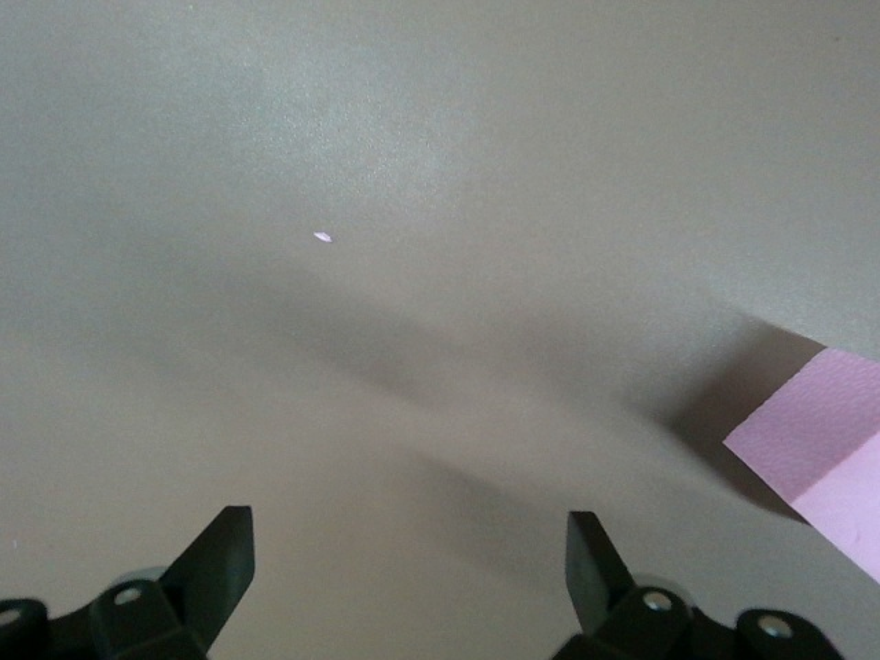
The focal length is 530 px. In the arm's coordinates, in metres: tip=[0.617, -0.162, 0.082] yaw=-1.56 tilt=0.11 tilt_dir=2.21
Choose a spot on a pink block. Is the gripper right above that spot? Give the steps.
Pink block: pixel (811, 440)
Spot straight below the gripper: (438, 439)
Gap right in the image ≈ 0.142 m
Gap up in the image ≈ 0.015 m
Image right, in the arm's axes = (cos(yaw), sin(yaw)) = (cos(-1.56), sin(-1.56)) = (0.011, -1.000)
Image up, in the arm's axes = (-sin(yaw), cos(yaw)) = (1.000, 0.011)
Move = gap right × image right + gap up × image up = 0.142 × (0.011, -1.000) + 0.015 × (1.000, 0.011) = (0.017, -0.142) m
Target = tip + move = (0.617, -0.162) + (0.017, -0.142) = (0.634, -0.304) m
Length of the move = √(0.017² + (-0.142)²) = 0.143 m
Lined up (within 0.02 m)? 0.143 ≥ 0.02, so no
